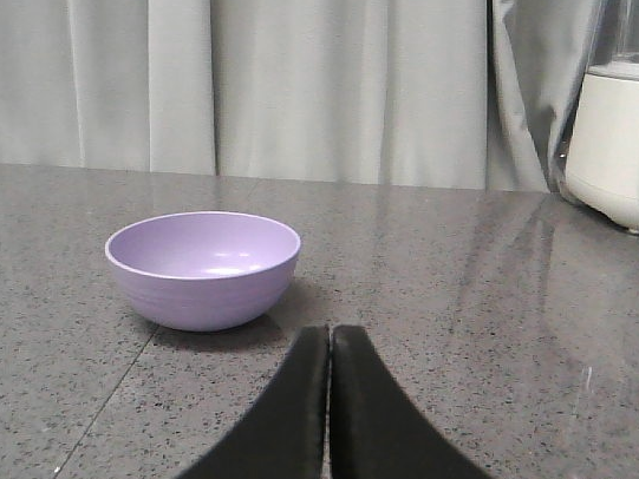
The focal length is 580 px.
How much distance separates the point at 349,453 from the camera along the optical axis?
80 mm

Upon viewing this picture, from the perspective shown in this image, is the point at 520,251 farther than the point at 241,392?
Yes

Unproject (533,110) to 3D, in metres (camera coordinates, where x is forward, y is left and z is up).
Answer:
(0.810, -0.298, 0.181)

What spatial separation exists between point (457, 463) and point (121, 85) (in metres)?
0.830

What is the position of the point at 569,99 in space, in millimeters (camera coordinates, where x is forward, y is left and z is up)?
(787, -339, 190)

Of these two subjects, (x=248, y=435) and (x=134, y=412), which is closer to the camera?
(x=248, y=435)

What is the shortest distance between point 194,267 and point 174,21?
43.5cm

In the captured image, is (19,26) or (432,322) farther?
(19,26)

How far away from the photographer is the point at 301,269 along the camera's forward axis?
525 mm

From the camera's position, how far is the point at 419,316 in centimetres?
44.9

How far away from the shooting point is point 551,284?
515mm

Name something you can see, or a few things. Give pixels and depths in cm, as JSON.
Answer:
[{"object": "bowl", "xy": [203, 267], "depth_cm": 47.0}]

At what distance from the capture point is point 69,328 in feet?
1.363

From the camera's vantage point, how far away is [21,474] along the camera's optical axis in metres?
0.284

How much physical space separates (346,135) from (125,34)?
326 mm

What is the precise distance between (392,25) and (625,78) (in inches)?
11.91

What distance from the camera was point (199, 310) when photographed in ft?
1.217

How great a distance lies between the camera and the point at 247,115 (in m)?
0.824
